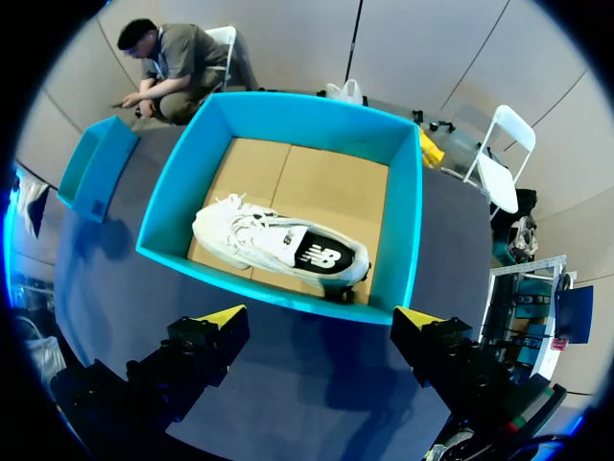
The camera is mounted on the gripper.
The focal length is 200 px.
If the photo is flipped horizontally, on which side of the white sneaker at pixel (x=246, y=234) would the shoebox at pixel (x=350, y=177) appear: right or left?
(A) left (B) right
Answer: A
Seen from the camera, does reaching the white sneaker from its left put the hand between the shoebox and the white sneaker?
(A) yes (B) no
Answer: B
Moving straight from the camera at a steady speed, which of the tongue or the shoebox would be reached sooner?
(A) the tongue (B) the shoebox
Answer: A
Would the tongue take up less of the picture if it were relocated to the shoebox's position?
(A) no (B) yes
Answer: B
